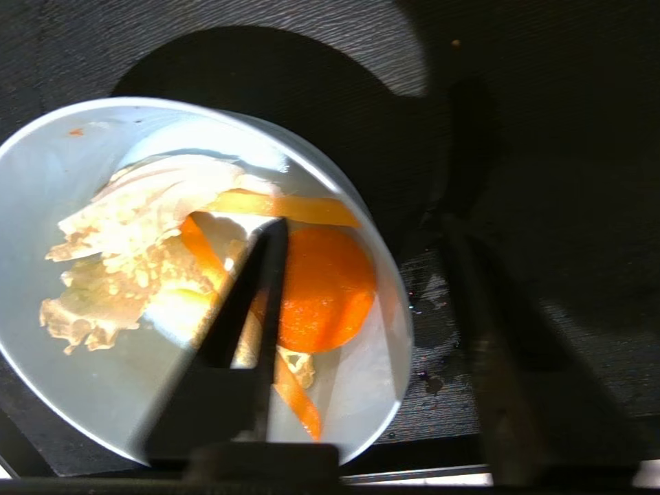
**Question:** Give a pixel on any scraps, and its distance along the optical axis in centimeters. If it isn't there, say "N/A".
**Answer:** <198, 262>, 13.9 centimeters

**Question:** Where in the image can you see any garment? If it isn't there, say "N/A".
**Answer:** N/A

